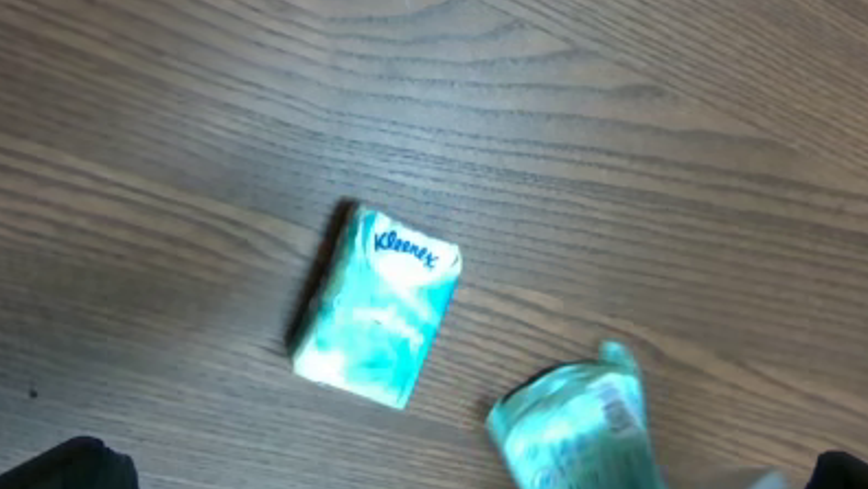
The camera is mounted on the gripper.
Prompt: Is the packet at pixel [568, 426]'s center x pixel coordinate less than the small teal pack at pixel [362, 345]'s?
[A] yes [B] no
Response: [B]

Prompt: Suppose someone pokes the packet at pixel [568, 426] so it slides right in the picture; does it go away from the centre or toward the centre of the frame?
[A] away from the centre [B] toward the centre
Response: [A]

